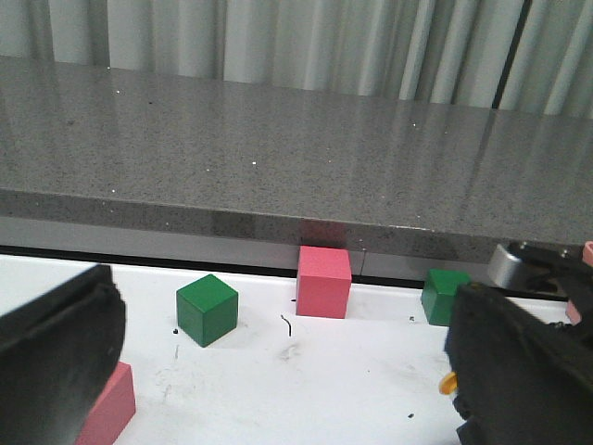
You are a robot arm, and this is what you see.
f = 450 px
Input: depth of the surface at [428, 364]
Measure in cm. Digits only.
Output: 49.5
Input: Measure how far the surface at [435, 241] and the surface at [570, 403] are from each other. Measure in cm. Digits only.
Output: 51.9
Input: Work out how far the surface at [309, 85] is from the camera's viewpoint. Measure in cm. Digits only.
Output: 111.3
